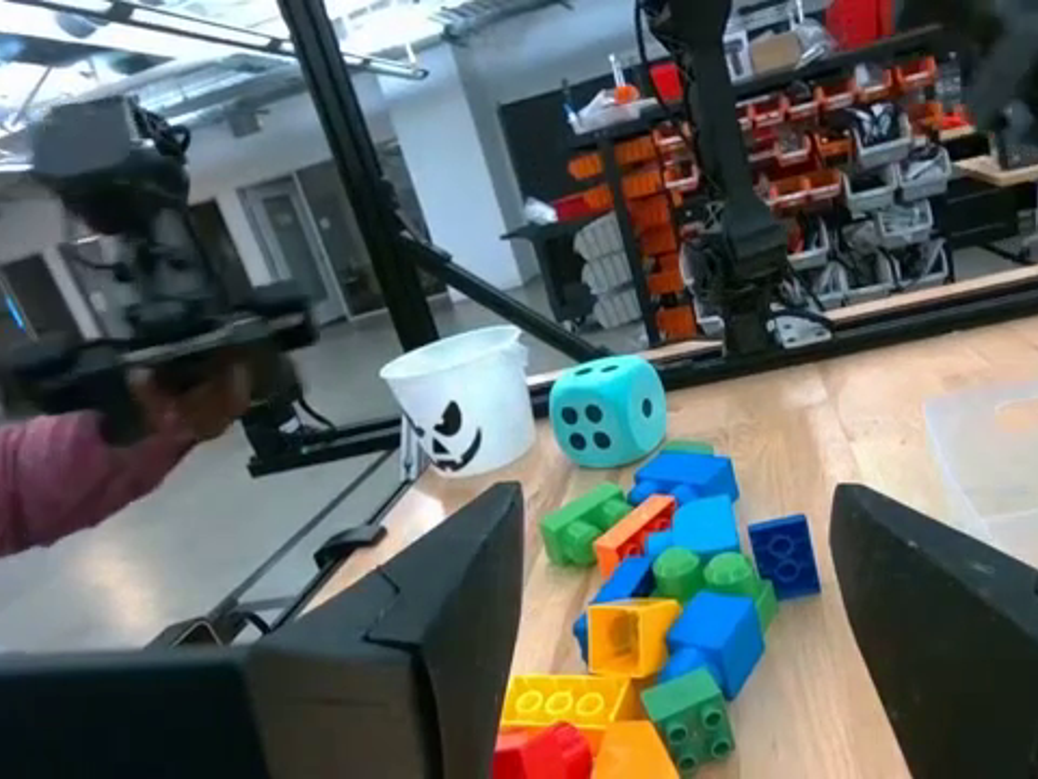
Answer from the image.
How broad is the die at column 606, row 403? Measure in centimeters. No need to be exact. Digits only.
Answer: 10
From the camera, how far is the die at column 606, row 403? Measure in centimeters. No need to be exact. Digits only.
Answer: 60
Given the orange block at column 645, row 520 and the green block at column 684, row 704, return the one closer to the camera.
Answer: green block
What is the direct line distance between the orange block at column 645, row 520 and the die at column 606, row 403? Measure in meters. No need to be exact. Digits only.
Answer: 0.17
